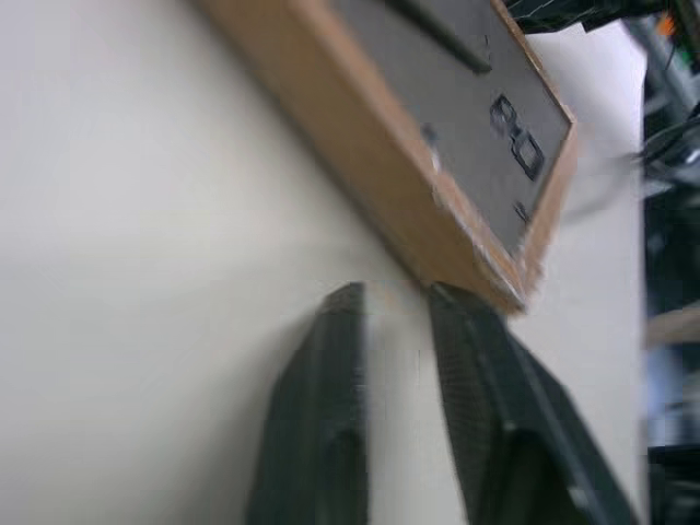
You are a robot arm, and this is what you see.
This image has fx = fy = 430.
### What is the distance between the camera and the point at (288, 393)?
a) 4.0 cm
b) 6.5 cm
b) 6.5 cm

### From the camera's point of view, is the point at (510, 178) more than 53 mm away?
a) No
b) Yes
b) Yes

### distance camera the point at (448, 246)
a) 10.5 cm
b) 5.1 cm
a) 10.5 cm

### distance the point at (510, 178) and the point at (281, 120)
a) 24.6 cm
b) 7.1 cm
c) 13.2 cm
b) 7.1 cm

